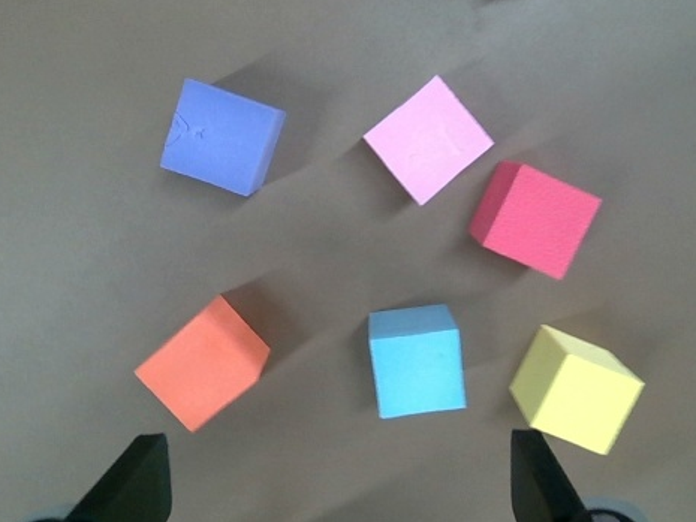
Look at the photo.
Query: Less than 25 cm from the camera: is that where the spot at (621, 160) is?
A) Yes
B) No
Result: B) No
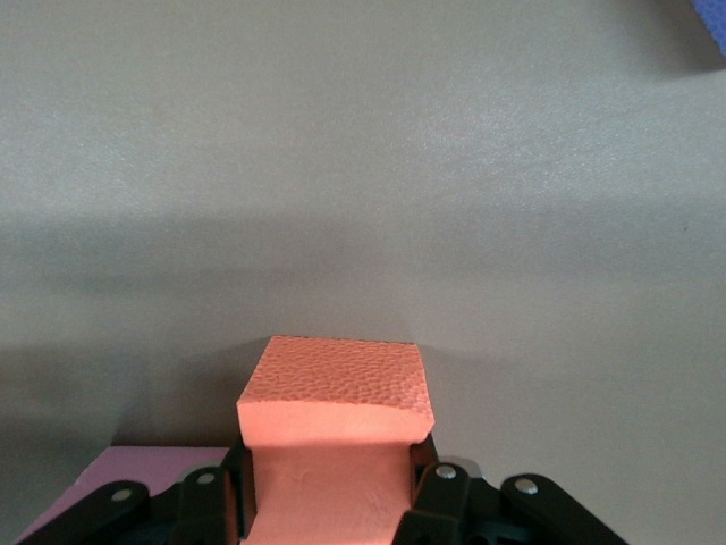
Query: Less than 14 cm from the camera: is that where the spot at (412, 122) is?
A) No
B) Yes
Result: A) No
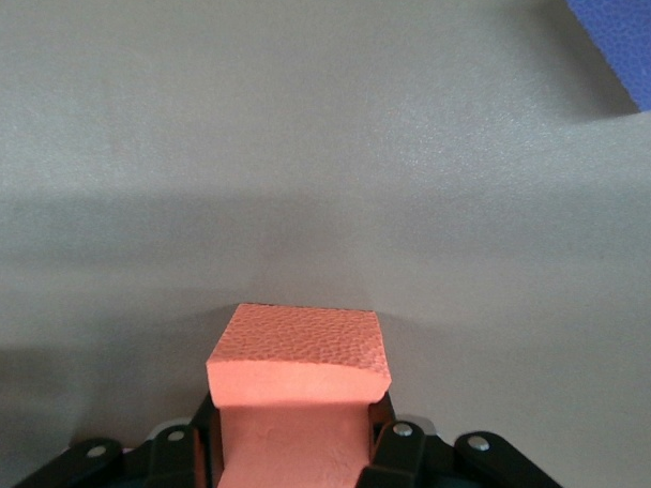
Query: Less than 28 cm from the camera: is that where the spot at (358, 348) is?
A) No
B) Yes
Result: B) Yes
